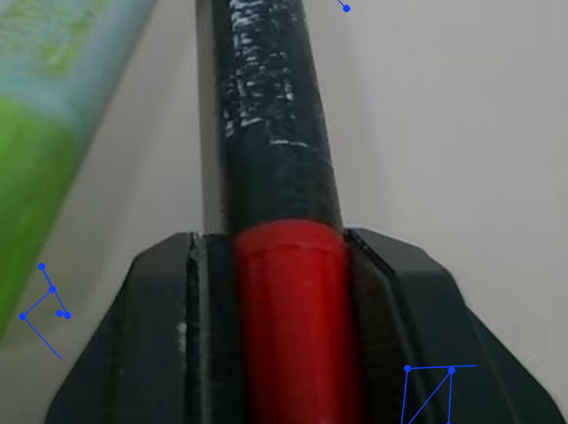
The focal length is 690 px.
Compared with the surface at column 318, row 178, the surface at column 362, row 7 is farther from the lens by 0.060 meters.
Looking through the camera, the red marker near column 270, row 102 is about 0.107 meters away.
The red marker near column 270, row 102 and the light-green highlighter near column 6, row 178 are 0.041 meters apart.
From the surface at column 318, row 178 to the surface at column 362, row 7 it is 0.074 meters.
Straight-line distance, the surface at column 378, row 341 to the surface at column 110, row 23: 0.079 meters.
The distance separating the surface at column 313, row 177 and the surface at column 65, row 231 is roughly 0.039 meters.
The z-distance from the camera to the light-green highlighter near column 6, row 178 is 0.092 meters.
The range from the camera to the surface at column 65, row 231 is 0.104 meters.
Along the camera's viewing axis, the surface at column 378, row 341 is 0.076 meters out.
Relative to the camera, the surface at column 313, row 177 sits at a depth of 0.098 meters.
